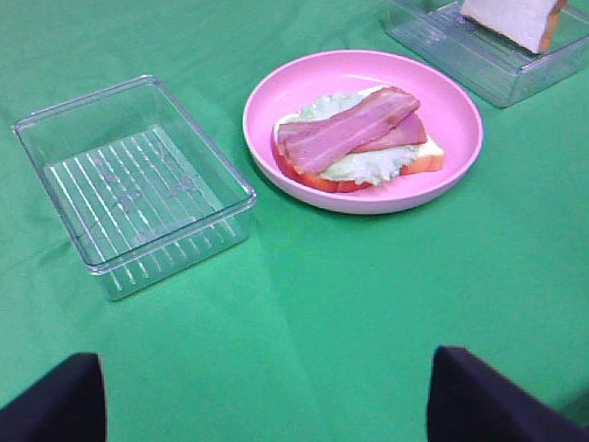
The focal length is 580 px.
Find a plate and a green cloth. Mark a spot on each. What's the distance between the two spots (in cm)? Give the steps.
Plate: at (449, 115), depth ≈ 54.2 cm
Green cloth: at (268, 372), depth ≈ 39.2 cm
Gap across the image ≈ 26.8 cm
Depth gap = 54.2 − 39.2 = 15.0 cm
Straight-line distance = √(gap across the image² + depth gap²) = √(26.8² + 15.0²) = 30.7 cm
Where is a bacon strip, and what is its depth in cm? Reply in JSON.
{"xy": [314, 147], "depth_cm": 49.4}
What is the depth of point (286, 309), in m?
0.425
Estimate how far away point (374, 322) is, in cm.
41.7
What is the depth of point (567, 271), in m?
0.444
